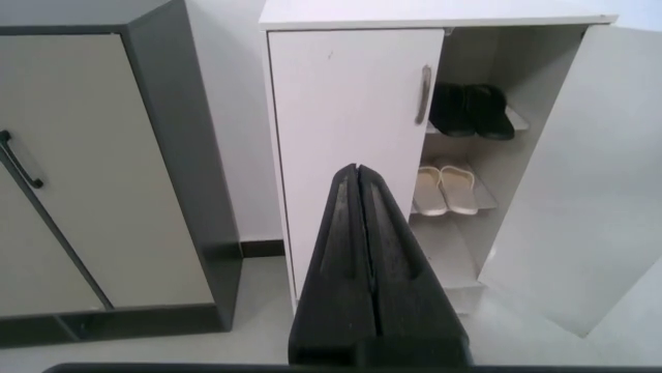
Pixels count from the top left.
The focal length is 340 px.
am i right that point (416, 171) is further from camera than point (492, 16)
yes
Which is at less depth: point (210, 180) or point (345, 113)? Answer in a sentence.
Point (345, 113) is closest.
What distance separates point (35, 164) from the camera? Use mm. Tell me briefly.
Looks like 508 mm.
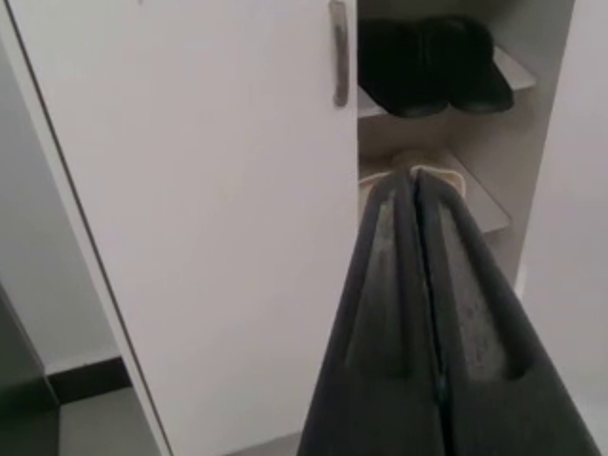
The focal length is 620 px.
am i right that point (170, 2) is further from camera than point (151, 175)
no
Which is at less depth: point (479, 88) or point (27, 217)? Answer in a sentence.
Point (479, 88) is closest.
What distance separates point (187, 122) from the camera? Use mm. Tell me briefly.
Looks like 495 mm.
